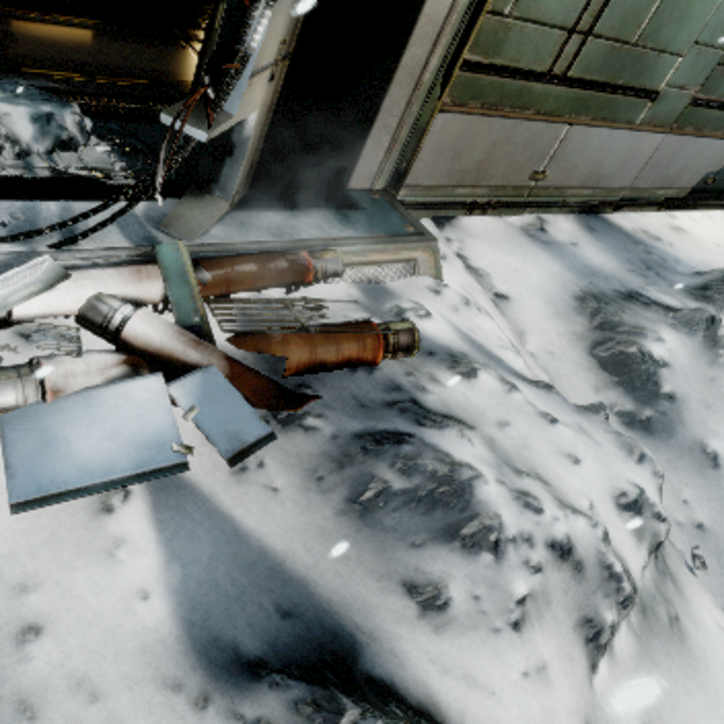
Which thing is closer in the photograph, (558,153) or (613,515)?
(613,515)

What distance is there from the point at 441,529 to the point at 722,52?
6384 millimetres

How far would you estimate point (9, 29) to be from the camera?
21.5 feet

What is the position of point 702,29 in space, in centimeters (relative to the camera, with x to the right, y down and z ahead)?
(318, -320, 661)

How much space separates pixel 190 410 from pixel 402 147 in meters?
3.42

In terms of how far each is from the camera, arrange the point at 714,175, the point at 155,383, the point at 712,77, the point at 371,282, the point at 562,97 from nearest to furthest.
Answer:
the point at 155,383, the point at 371,282, the point at 562,97, the point at 712,77, the point at 714,175

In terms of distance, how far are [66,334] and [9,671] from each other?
157cm

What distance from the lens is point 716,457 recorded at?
5614mm

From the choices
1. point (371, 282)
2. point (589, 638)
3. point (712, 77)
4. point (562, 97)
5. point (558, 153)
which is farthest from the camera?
point (712, 77)

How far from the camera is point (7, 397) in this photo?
2827 millimetres

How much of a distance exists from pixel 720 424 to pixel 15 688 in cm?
538

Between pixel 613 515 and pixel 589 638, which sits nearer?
pixel 589 638

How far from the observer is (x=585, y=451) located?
4.18 metres

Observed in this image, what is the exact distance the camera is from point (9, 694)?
2.33 meters

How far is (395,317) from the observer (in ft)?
15.5

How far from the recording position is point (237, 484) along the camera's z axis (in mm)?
3352

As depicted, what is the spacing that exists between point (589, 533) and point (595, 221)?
17.3ft

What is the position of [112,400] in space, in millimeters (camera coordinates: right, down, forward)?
(-1219, 178, 3057)

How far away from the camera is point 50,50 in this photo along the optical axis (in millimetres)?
6555

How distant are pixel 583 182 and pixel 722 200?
11.8 ft

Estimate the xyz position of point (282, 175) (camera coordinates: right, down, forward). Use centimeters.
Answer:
(-65, -149, 507)

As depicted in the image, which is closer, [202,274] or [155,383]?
[155,383]

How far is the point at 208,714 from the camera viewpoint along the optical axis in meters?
2.55
